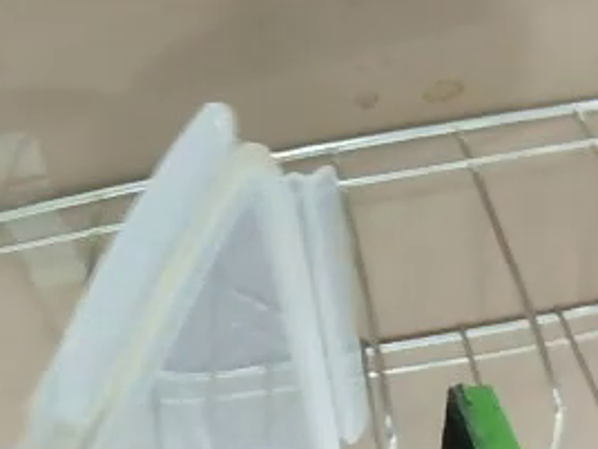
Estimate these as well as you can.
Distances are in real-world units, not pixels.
[INFO] line length point (465, 106) to point (304, 45): 2.0 inches
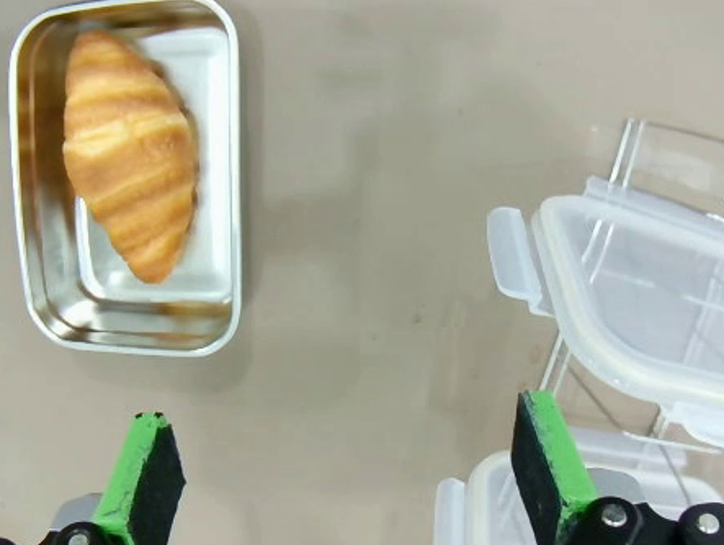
[INFO] line length point (445, 429) to the resting pan seen at (210, 79): 10.1 inches
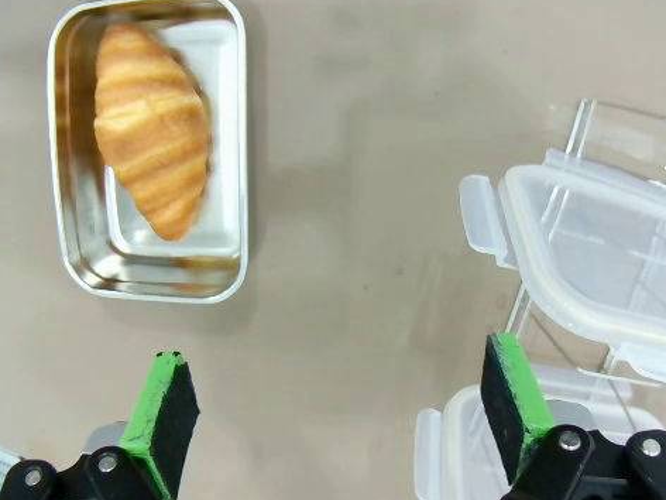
[INFO] line length the golden-brown ridged croissant seen at (154, 149) to the small rectangular stainless-steel pan seen at (154, 288): 4.3 inches
